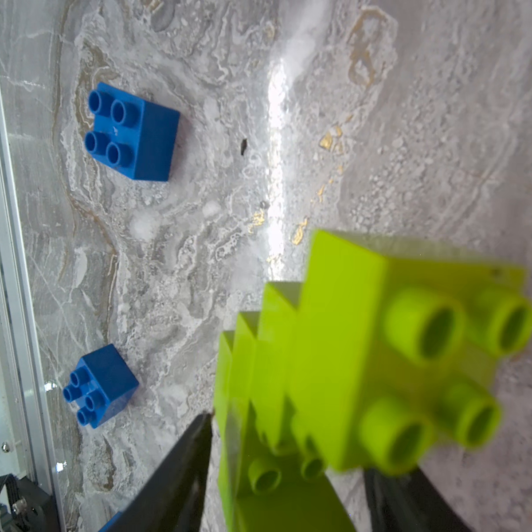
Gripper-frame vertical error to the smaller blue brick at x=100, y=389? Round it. You'd move 2 inches down.
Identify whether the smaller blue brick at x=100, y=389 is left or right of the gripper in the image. Left, judging by the image.
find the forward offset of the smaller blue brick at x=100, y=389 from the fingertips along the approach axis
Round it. That'd be 2 inches.
